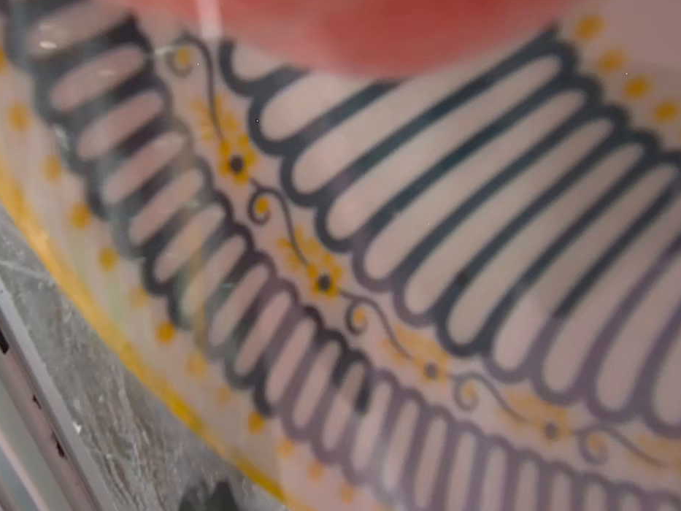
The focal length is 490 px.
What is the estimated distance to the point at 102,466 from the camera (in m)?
0.128

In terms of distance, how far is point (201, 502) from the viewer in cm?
8.6

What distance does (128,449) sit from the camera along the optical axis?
0.403ft

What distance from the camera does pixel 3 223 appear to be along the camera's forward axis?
0.085 meters

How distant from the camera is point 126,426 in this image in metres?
0.119

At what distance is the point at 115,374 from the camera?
0.359 ft

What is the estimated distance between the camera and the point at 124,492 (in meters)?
0.133

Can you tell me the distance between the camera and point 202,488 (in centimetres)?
9.3
